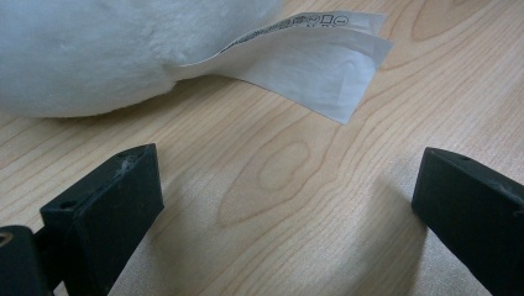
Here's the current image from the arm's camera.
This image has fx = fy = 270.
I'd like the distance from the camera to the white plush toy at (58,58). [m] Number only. 0.068
